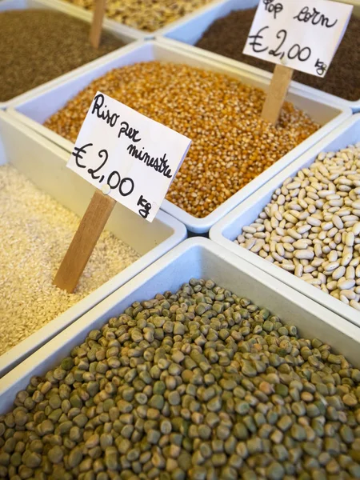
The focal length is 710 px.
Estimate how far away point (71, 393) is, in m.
0.52
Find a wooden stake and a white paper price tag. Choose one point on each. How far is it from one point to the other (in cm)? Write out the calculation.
Wooden stake: at (84, 242), depth: about 60.7 cm
White paper price tag: at (128, 154), depth: about 57.2 cm
Difference across the image: about 8.1 cm
Depth difference = 60.7 - 57.2 = 3.5 cm
Distance = sqrt(difference across the image^2 + depth difference^2) = sqrt(8.1^2 + 3.5^2) = 8.8 cm
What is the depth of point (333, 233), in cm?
60.6
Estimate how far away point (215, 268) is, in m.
0.60
